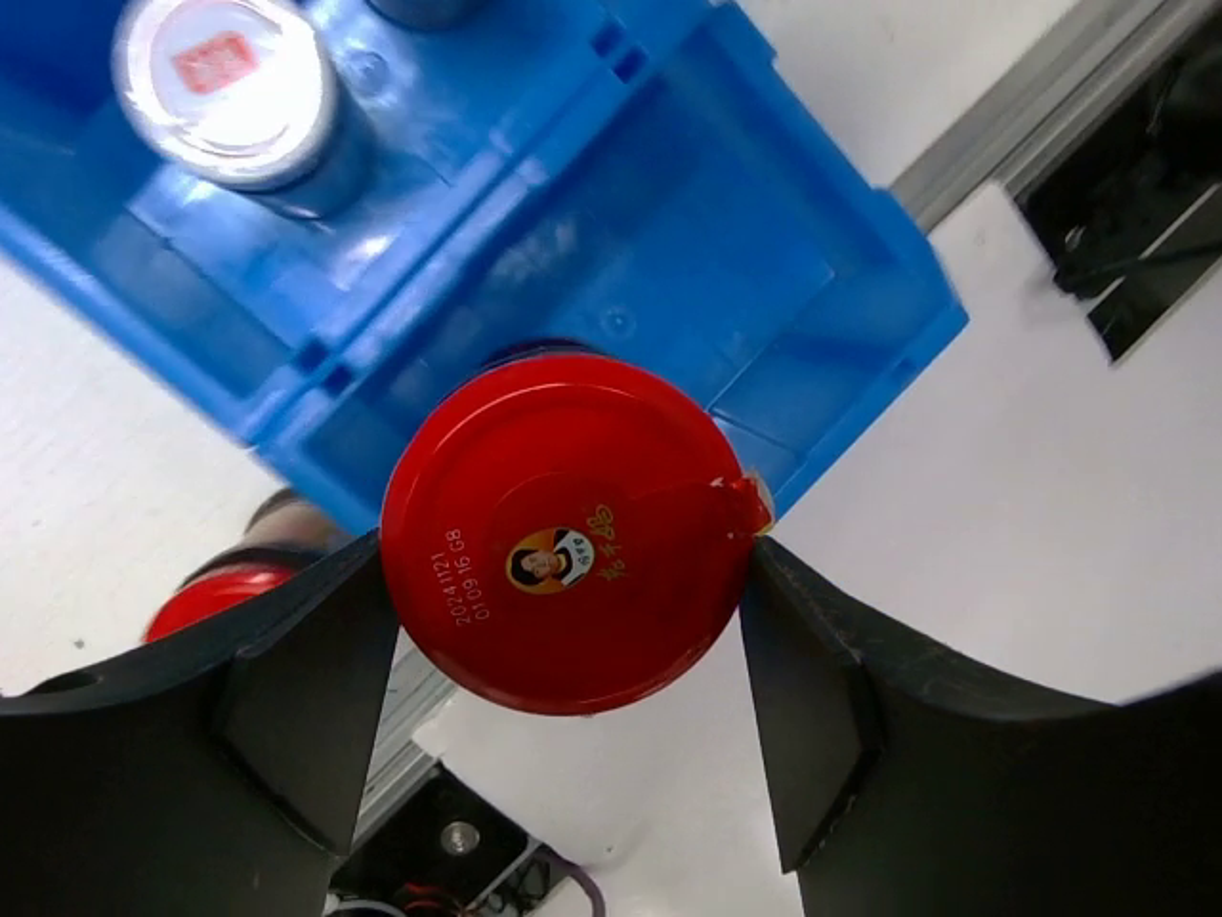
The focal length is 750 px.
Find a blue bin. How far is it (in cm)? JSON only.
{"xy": [631, 195], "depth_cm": 34.6}
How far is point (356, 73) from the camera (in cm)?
31.6
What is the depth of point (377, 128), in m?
0.323
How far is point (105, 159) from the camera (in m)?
0.306
